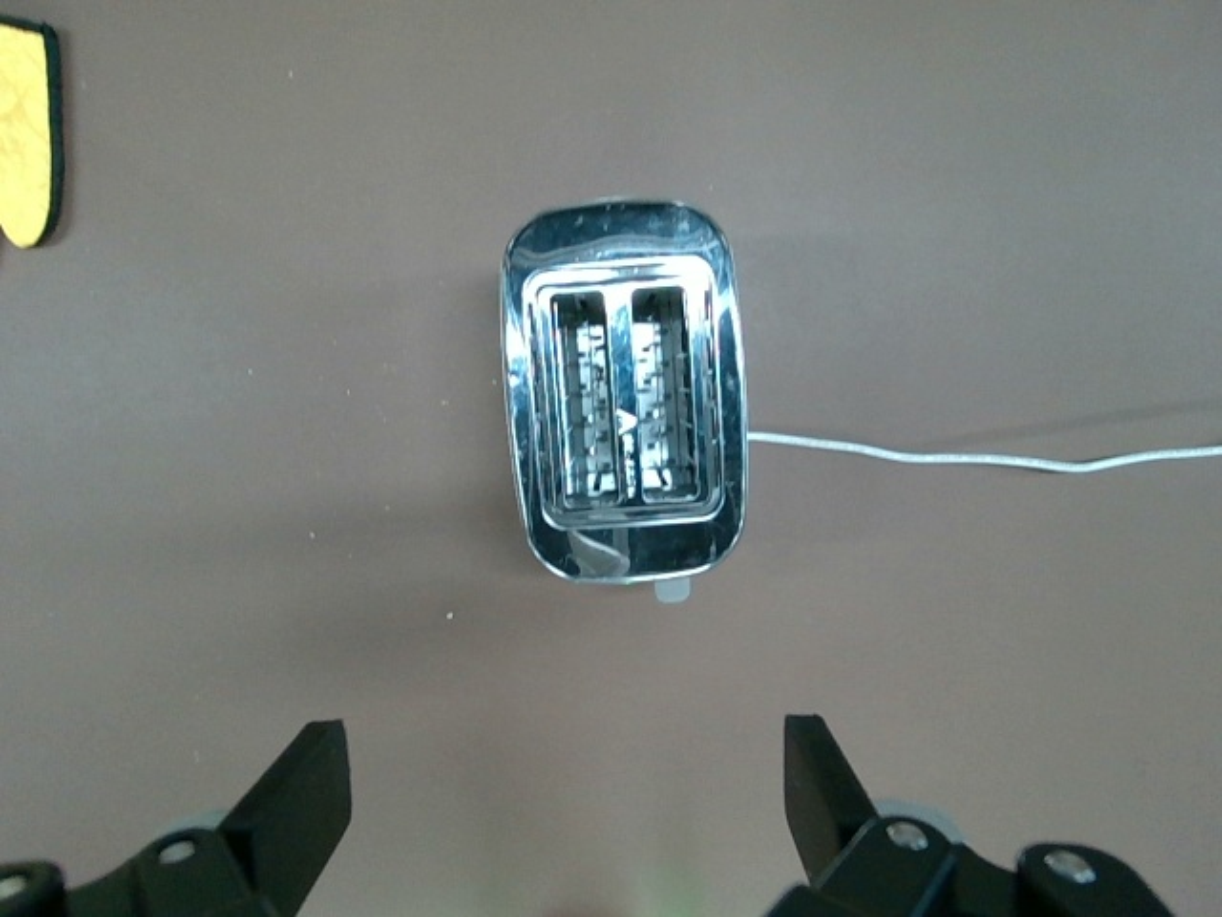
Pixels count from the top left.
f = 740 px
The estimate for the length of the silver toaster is 25 cm.
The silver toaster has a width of 15 cm.
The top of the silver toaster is 18 cm above the work surface.
